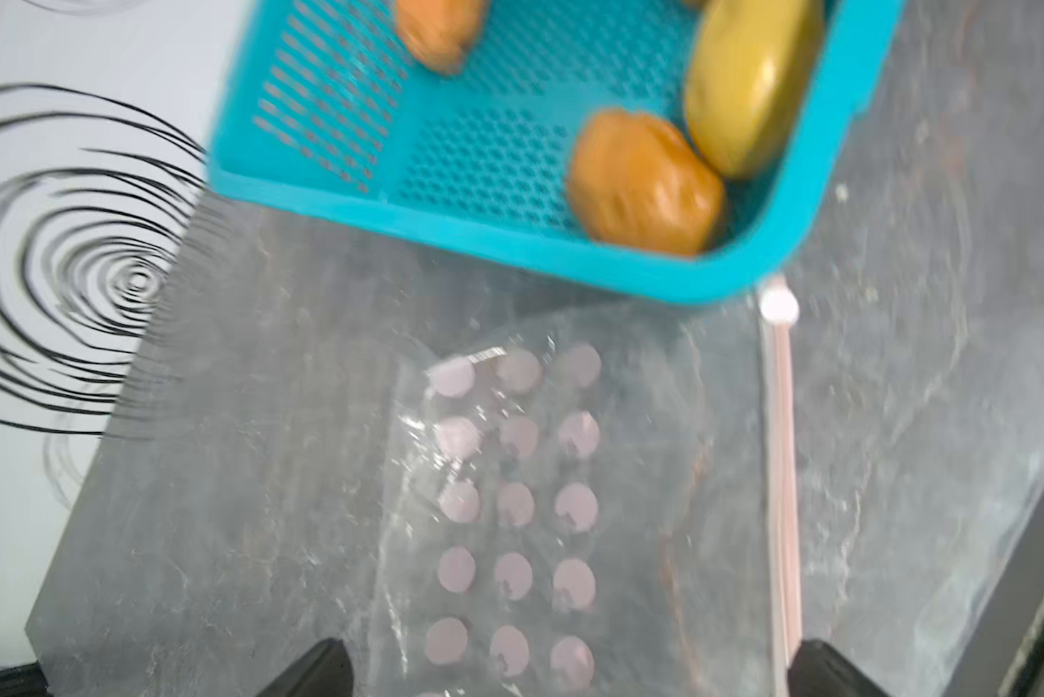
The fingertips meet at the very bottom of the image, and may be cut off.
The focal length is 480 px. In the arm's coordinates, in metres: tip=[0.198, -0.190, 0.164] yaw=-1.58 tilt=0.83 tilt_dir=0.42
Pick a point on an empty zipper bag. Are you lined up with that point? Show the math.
Empty zipper bag: at (559, 507)
Spot straight below the gripper: (705, 599)
Offset right in the image ≈ -0.077 m
Offset up in the image ≈ 0.042 m
Image right, in the arm's axes = (cos(yaw), sin(yaw)) = (cos(-1.58), sin(-1.58)) = (-0.009, -1.000)
Image up, in the arm's axes = (-sin(yaw), cos(yaw)) = (1.000, -0.009)
Move = offset right * image right + offset up * image up = -0.077 * (-0.009, -1.000) + 0.042 * (1.000, -0.009) = (0.043, 0.077) m
Goal = tip + move = (0.198, -0.190) + (0.043, 0.077) = (0.241, -0.113) m
Distance to move = sqrt(0.043^2 + 0.077^2) = 0.088 m
Lined up (within 0.02 m)? 0.088 >= 0.02, so no
